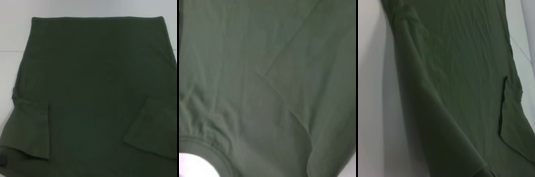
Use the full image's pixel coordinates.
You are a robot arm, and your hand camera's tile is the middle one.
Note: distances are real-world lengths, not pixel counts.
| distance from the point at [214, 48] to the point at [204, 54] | 0.029 m |
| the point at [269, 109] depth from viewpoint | 0.332 m |
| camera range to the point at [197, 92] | 0.421 m |
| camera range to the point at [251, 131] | 0.350 m |
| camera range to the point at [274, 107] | 0.328 m |
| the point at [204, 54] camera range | 0.414 m |
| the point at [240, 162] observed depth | 0.366 m |
